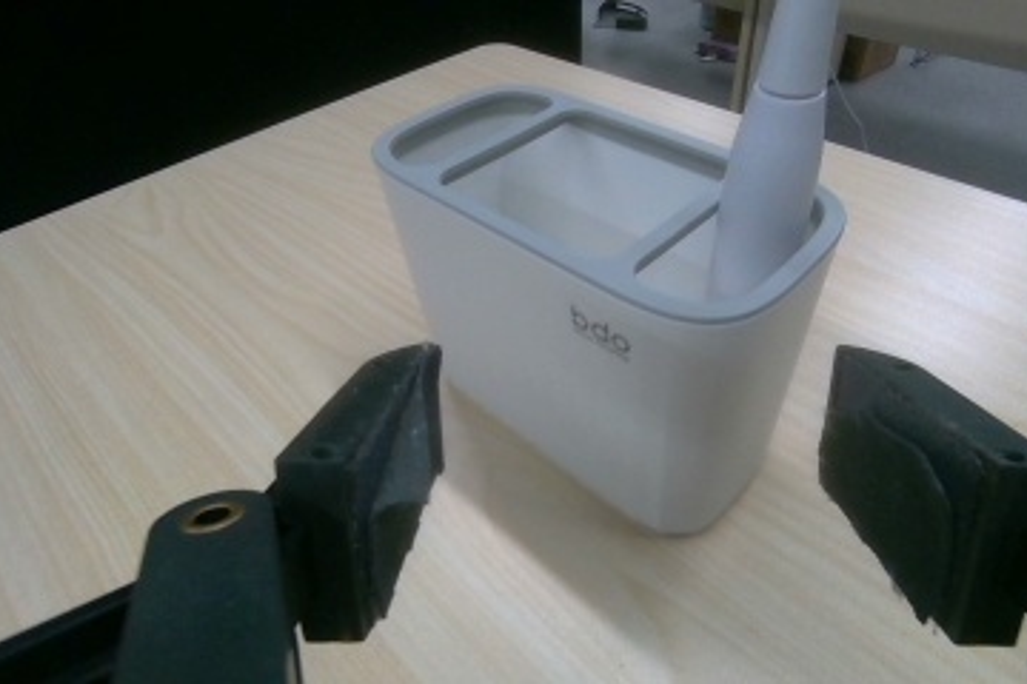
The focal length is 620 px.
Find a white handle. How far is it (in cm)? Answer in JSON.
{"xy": [777, 135], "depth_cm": 14.6}
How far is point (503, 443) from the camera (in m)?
0.26
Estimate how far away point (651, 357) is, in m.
0.16
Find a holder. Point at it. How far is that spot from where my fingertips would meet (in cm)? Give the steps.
Where the fingertips would meet: at (624, 377), depth ≈ 11.2 cm
Holder: at (600, 354), depth ≈ 17.3 cm
Ahead = object depth − fingertip depth = 17.3 − 11.2 = 6.1 cm
Right of the fingertips ≈ -0.2 cm
Down from the fingertips ≈ -0.3 cm
Distance = √(ahead² + right² + down²) = √(6.1² + (-0.2)² + (-0.3)²) = 6.1 cm
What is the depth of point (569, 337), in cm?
17.9
